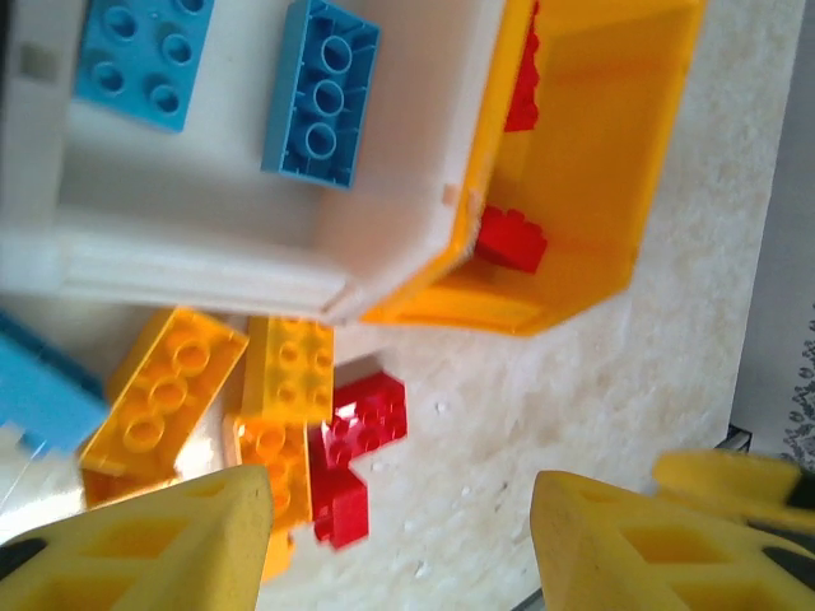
Question: hey which is nearer the gripper tips, the orange bin seen at (599,140) or the white bin seen at (192,215)?
[1] the white bin
[2] the orange bin
Answer: 1

Question: Is the tool tip left of the red lego seen at (364,428)?
[1] Yes
[2] No
Answer: 2

Question: What forward distance along the tool axis separates the fingertips from the red lego seen at (364,428)?
[1] 12.6 centimeters
[2] 19.7 centimeters
Answer: 1

